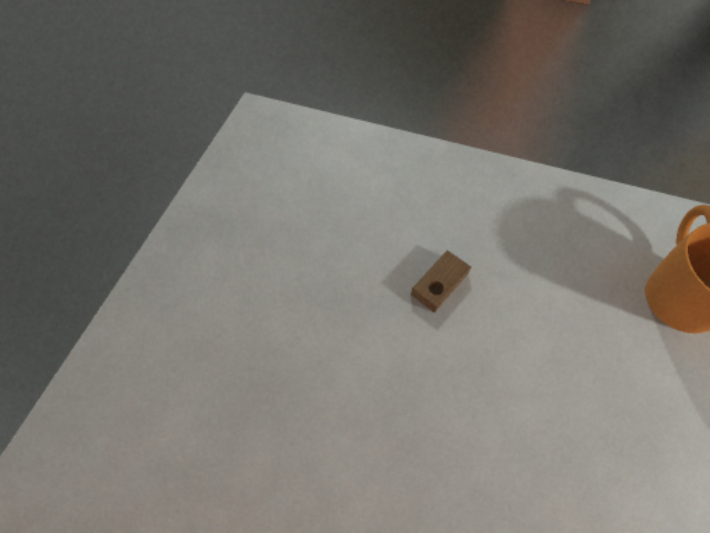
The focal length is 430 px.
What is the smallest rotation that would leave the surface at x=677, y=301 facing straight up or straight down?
84°.

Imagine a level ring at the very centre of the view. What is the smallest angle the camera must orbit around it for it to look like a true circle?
28°.

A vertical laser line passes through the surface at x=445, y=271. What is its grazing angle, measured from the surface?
90°.

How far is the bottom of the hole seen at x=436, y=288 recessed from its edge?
0.01 m.

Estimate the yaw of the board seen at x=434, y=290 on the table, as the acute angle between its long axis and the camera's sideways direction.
48°.

